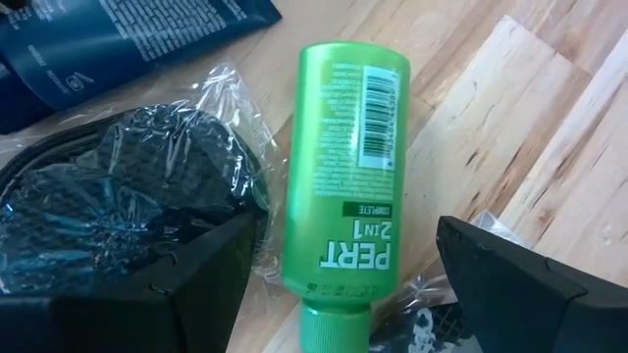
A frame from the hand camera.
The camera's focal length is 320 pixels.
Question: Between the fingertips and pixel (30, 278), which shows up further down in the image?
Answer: Pixel (30, 278).

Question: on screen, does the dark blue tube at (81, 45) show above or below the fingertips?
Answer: Above.

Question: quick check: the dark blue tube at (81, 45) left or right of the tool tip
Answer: Left.

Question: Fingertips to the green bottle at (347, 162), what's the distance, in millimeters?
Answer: 29 millimeters.

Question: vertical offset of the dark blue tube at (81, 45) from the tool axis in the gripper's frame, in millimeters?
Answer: 61 millimeters up.

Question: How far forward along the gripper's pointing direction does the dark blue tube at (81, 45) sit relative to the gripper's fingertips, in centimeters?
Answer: 0.6 centimeters.

